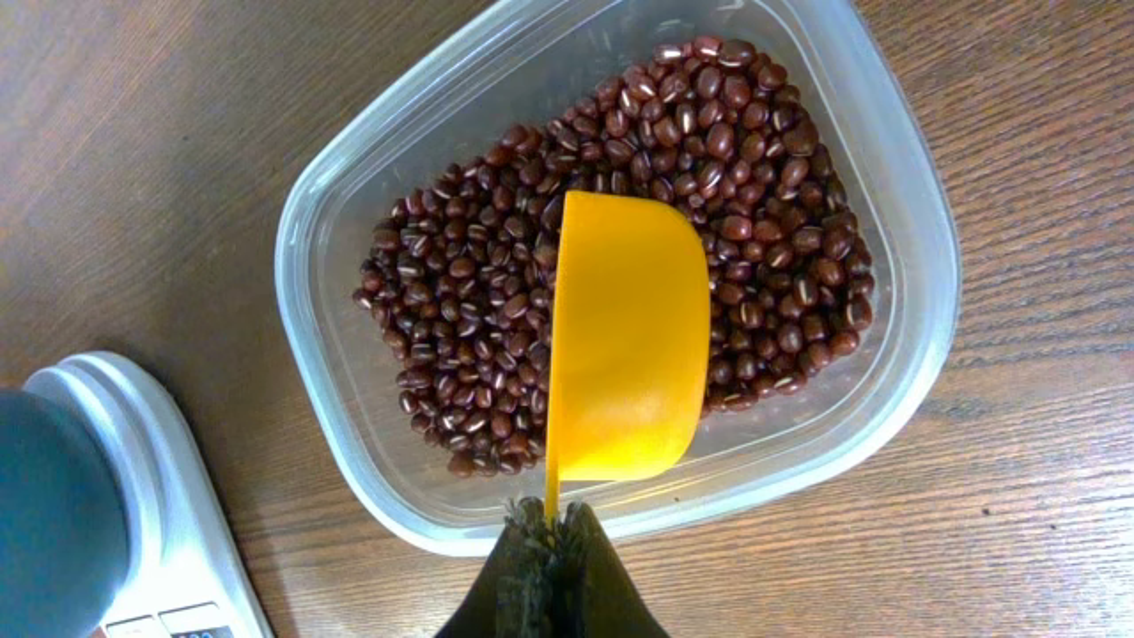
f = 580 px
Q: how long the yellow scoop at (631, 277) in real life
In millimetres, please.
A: about 56 mm
